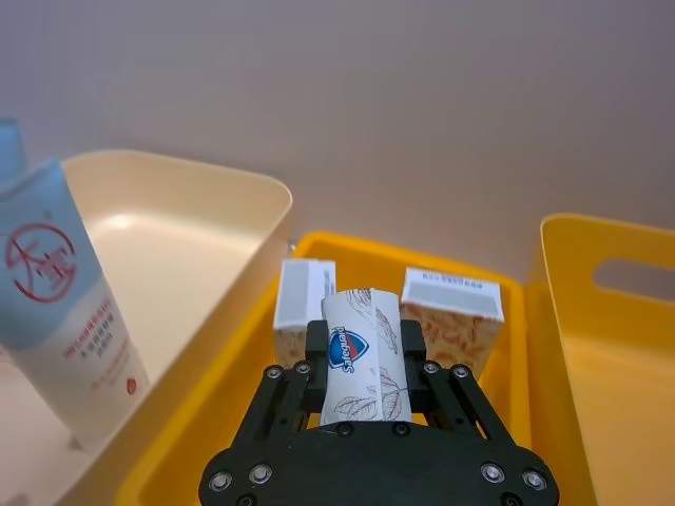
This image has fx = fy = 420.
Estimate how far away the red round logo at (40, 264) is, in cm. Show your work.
Physical size ≈ 3.7 cm
Edges: (40, 224), (40, 302)
Size in the image = 302 - 224 = 78 px
Distance from the camera = focal length × physical size / size in the image = 420 × 3.7 / 78 = 19.9 cm
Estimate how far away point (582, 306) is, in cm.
34.6
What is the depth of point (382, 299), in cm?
16.8
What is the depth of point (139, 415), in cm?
20.7
